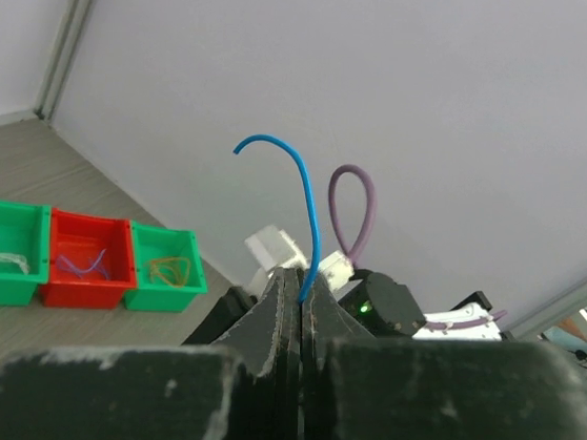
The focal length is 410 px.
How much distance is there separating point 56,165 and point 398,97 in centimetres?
65.5

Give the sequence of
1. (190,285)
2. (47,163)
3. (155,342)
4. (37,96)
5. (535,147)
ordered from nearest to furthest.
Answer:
1. (535,147)
2. (155,342)
3. (190,285)
4. (47,163)
5. (37,96)

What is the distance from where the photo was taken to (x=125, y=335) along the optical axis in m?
0.66

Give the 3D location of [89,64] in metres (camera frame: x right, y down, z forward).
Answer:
(-0.408, -0.312, 0.840)

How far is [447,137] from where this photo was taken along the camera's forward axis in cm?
66.5

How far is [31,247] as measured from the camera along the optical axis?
65.0 centimetres

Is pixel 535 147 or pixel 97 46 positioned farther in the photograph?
pixel 97 46

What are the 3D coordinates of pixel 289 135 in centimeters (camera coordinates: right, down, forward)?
(-0.6, -15.3, 75.7)

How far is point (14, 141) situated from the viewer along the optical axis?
0.79 meters

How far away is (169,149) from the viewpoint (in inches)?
33.64

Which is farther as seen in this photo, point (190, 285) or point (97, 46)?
point (97, 46)

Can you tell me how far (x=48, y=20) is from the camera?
767 mm

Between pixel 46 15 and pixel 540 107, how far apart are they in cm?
84.8

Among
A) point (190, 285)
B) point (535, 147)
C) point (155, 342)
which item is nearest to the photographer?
point (535, 147)

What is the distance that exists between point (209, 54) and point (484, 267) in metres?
0.63

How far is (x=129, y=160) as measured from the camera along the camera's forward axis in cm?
89.8

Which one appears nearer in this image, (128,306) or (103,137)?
(128,306)

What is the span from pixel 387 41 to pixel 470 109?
16.8 centimetres

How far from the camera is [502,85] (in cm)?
61.0

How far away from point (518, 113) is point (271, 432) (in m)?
0.69

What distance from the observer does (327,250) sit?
824 mm

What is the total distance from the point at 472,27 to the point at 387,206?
31.3cm

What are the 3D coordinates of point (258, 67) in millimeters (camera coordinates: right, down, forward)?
(-61, -266, 727)
